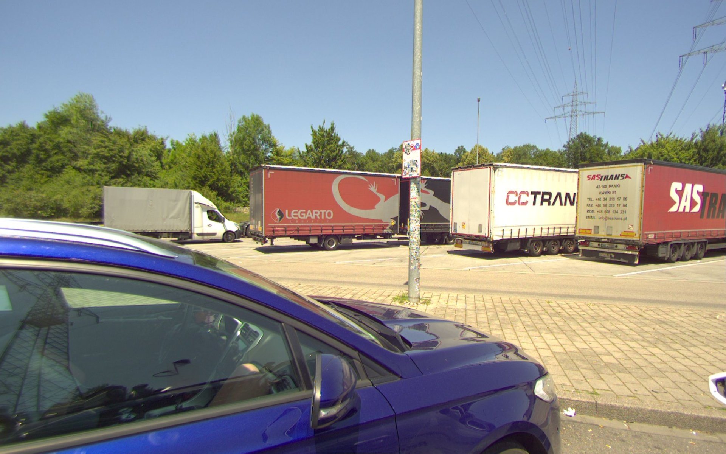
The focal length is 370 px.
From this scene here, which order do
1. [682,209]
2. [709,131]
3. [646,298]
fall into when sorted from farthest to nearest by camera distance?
[709,131], [682,209], [646,298]

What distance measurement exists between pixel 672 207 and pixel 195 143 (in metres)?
38.2

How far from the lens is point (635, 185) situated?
1406 centimetres

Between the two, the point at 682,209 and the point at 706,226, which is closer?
the point at 682,209

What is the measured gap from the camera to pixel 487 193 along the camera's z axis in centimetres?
1583

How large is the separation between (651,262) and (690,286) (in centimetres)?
605

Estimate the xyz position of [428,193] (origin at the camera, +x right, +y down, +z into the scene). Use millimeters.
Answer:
(3749, -2092, 22271)

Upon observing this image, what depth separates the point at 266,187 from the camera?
17347mm

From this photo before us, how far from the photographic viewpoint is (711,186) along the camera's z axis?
17.5 m

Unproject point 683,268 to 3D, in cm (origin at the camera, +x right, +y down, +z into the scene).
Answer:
(1151, 134, 1348)

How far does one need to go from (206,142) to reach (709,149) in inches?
2036

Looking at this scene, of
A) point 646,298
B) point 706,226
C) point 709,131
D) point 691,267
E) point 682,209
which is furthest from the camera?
point 709,131

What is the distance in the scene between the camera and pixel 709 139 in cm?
3658

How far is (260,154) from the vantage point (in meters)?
40.6

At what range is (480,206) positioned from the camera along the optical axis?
16.2 metres

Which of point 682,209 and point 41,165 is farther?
point 41,165

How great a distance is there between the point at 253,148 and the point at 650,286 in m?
37.9

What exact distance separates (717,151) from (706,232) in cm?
2576

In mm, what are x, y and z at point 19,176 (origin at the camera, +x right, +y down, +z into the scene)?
(-34069, -5028, 36668)

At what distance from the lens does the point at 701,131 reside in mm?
35799

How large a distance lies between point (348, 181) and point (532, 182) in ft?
29.1

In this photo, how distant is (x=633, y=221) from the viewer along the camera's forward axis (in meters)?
14.1

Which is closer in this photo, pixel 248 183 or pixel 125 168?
pixel 248 183
